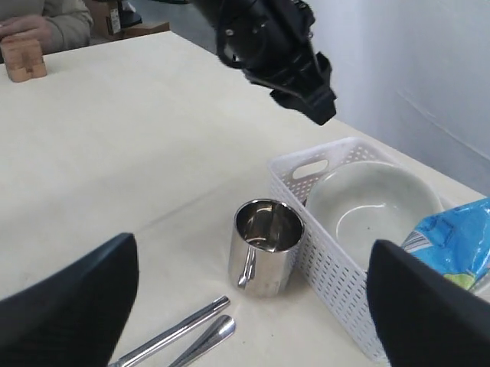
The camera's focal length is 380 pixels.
Tell me the gap between the fingertips and the basket located at (337, 261). (Unit: centimeters)
=> ~23 cm
